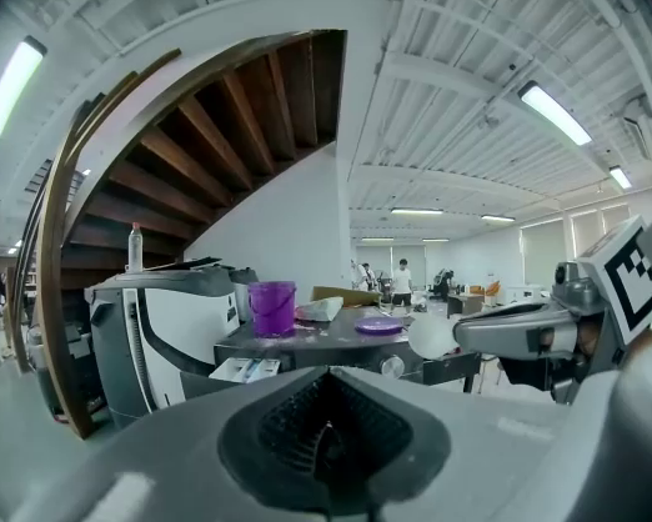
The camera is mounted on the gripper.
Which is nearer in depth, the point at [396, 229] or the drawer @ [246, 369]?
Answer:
The drawer @ [246, 369]
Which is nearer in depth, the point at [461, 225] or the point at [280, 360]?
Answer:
The point at [280, 360]
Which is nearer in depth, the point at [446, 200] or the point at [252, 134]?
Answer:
The point at [252, 134]
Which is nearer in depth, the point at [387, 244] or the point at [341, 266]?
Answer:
The point at [341, 266]
